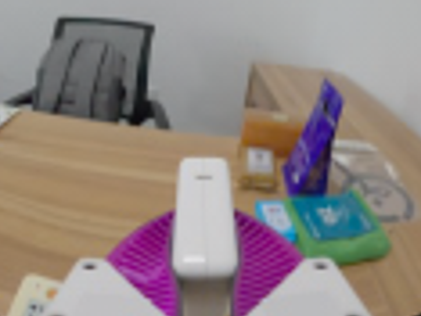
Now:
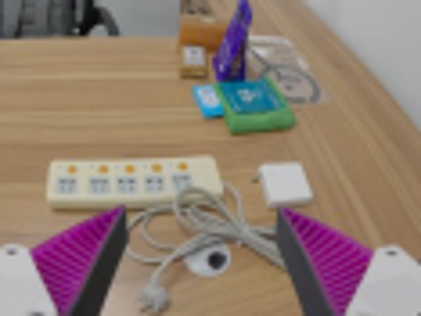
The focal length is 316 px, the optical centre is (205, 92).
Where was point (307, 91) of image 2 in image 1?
[400, 206]
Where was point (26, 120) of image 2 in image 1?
[20, 209]
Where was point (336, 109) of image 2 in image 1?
out of view
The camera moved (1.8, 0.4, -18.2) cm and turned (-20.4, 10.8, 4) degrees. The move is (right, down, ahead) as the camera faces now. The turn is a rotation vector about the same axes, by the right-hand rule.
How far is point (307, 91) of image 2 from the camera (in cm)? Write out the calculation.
Same point in image 1: (400, 206)
Lens distortion: too large to triangulate
Depth by eye: about 76.9 cm
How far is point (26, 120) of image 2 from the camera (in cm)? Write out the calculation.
Same point in image 1: (20, 209)
Lens distortion: too large to triangulate
Depth by eye: about 53.9 cm
